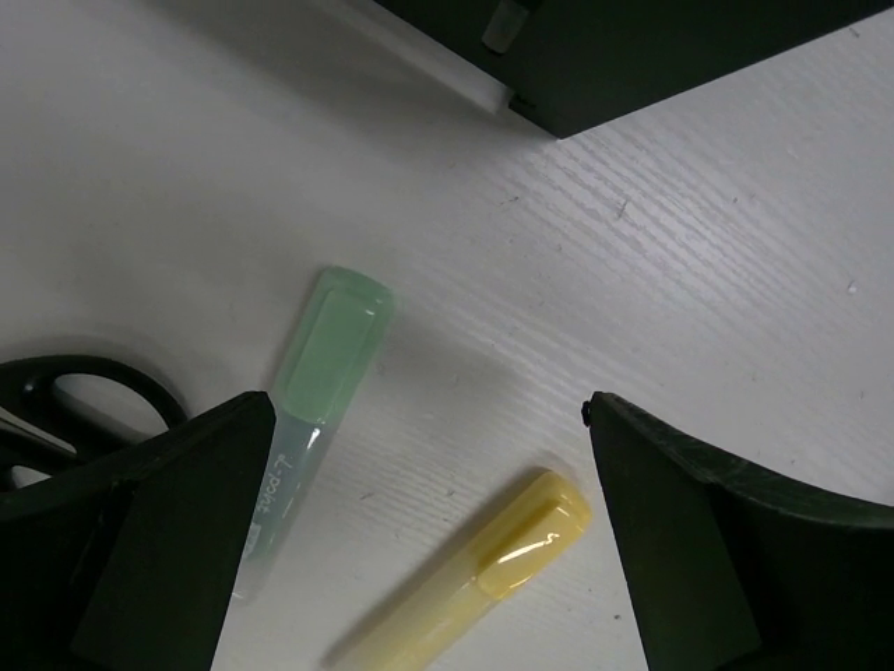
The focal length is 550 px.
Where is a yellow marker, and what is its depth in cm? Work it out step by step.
Pixel: (548, 517)
Edge pixels: (441, 565), (484, 613)
Span in pixels = √((484 - 441)² + (613 - 565)²) = 64 px
True span ≈ 2.2 cm
Depth = focal length × true span / span in pixels = 550 × 2.2 / 64 = 18.9 cm
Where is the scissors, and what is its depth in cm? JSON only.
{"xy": [48, 436], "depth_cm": 16.8}
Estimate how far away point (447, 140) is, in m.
0.162
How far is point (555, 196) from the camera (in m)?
0.169
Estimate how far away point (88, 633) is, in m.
0.076
